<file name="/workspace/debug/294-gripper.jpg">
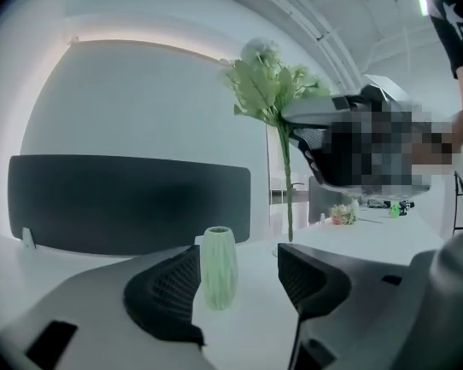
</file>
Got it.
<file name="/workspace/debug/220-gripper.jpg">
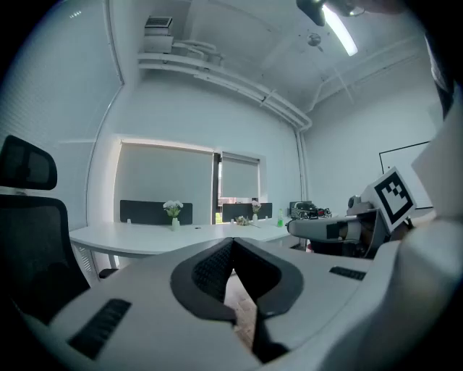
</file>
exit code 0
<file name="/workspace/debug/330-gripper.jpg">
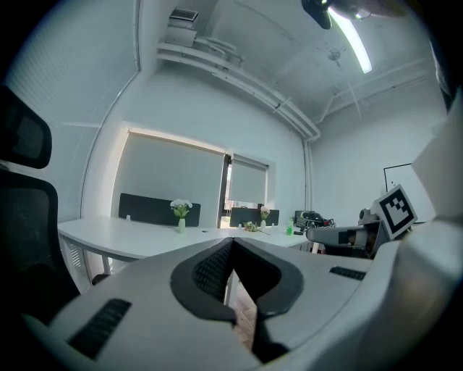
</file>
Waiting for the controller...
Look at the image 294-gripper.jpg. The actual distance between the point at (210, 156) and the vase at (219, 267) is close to 44.7 cm.
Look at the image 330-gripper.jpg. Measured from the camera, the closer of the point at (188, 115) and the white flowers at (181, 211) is the white flowers at (181, 211).
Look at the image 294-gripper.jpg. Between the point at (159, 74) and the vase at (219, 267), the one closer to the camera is the vase at (219, 267).
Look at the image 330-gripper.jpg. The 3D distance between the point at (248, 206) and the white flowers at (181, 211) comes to 112.9 cm.
